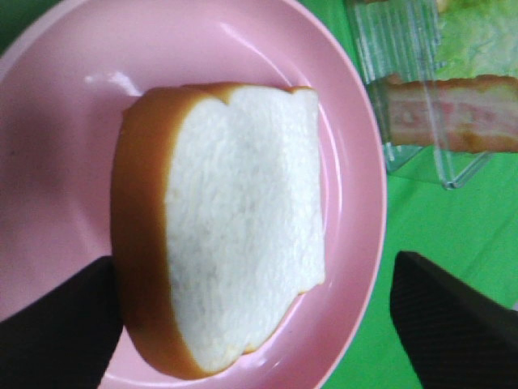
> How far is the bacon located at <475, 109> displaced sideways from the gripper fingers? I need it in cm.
12 cm right
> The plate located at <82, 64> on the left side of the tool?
yes
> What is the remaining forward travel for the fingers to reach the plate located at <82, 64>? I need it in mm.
52 mm
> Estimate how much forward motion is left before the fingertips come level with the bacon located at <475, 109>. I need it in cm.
12 cm
